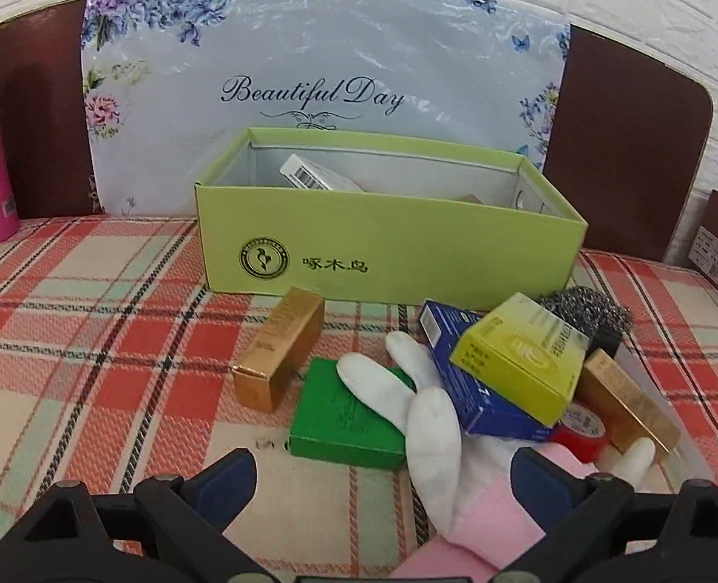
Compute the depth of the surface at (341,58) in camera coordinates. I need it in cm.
Around 38.1 cm.
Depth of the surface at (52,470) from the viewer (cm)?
The depth is 19.5 cm.
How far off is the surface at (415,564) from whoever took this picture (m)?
Its depth is about 0.169 m.
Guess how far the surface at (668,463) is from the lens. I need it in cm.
23.2 cm from the camera.
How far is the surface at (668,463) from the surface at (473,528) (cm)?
It's about 16.4 cm.
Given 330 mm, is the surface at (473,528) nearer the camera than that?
Yes.
